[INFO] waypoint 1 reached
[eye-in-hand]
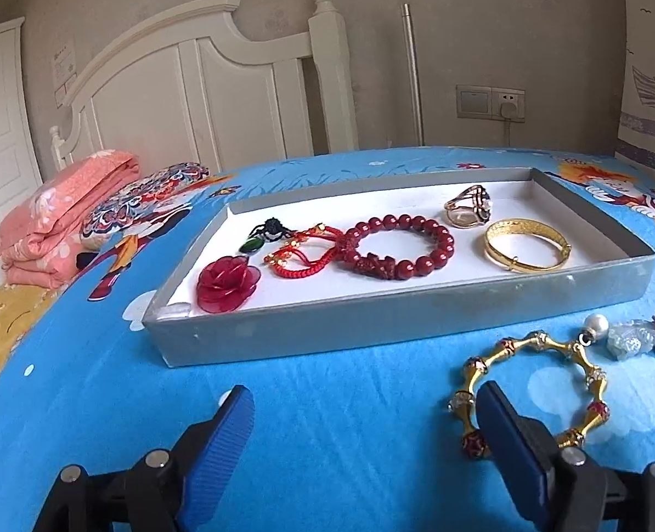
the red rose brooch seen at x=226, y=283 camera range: 20.0cm
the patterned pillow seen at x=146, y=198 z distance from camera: 66.5cm
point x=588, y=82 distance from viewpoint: 56.8cm
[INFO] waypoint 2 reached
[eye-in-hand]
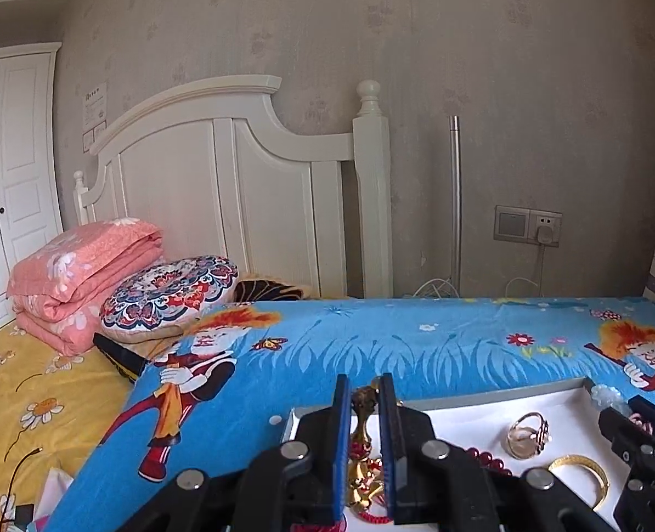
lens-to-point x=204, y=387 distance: 35.9cm
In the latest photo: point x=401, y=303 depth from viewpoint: 51.2cm
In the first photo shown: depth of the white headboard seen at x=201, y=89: 89.6cm
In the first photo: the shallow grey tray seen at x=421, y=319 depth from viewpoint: 14.9cm
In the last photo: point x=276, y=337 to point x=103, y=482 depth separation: 22.7cm
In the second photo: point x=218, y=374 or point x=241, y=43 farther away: point x=241, y=43
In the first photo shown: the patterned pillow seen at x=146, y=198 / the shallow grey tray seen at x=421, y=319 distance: 70.4cm
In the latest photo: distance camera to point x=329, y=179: 85.4cm
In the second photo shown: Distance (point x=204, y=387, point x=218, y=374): 2.6cm
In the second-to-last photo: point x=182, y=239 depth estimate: 33.9cm
